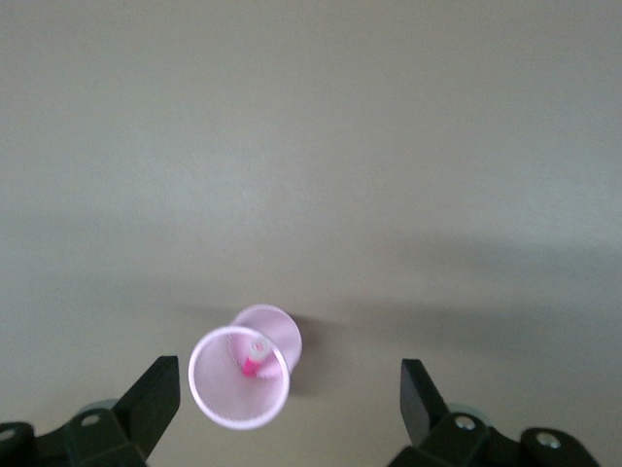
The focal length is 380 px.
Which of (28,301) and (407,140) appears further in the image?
(28,301)

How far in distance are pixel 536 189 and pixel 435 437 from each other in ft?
1.177

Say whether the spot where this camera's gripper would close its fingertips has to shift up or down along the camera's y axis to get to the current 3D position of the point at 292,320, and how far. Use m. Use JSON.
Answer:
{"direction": "down", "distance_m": 0.028}

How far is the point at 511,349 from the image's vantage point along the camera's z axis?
392 millimetres

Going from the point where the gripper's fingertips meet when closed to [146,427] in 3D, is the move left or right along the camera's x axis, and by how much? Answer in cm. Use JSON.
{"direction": "left", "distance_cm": 4.4}

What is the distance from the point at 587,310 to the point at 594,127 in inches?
7.25

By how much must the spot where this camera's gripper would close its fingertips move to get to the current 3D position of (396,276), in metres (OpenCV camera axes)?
(0.098, -0.021, 0.238)

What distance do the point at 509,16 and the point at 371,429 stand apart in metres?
0.456

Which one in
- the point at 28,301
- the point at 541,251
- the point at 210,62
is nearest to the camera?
the point at 541,251

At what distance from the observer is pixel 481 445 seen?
95 millimetres

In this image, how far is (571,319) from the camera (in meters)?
0.383

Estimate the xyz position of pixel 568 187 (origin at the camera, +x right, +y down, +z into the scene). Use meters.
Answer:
(0.257, -0.051, 0.377)

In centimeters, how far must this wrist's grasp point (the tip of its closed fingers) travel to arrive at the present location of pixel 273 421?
30.2

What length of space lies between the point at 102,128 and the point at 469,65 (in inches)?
16.14

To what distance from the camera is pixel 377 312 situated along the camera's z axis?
406 mm

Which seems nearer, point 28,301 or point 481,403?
point 481,403

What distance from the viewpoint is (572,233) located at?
1.243 feet

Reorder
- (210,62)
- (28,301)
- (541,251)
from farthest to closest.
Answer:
1. (28,301)
2. (210,62)
3. (541,251)

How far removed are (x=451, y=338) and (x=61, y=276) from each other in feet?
1.492

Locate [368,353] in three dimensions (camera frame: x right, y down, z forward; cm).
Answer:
(6.0, 12.6, 40.9)

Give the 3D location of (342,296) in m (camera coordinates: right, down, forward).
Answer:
(0.031, 0.064, 0.410)

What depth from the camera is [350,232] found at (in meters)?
0.405

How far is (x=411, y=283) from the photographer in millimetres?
400

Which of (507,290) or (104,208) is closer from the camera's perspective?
(507,290)

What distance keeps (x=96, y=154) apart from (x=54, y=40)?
0.140 meters

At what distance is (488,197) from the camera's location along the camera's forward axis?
1.269 feet

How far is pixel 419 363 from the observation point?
14.4 centimetres
